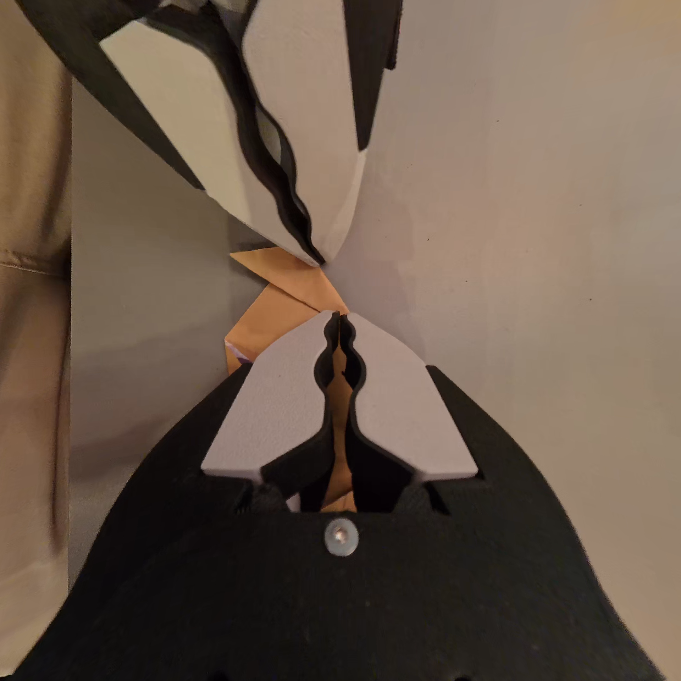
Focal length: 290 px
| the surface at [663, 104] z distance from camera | 18 centimeters. |
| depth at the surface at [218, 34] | 8 centimeters. |
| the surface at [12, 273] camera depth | 15 centimeters. |
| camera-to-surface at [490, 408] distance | 15 centimeters. |
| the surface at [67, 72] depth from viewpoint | 15 centimeters. |
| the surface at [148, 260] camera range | 14 centimeters. |
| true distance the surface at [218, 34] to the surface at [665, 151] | 26 centimeters. |
